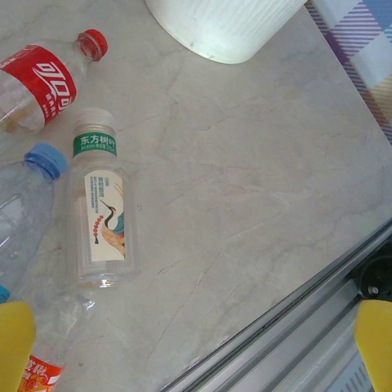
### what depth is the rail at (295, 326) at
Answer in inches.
About 14.7 in

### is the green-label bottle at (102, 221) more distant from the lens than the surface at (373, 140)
Nope

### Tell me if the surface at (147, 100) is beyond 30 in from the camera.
Nope

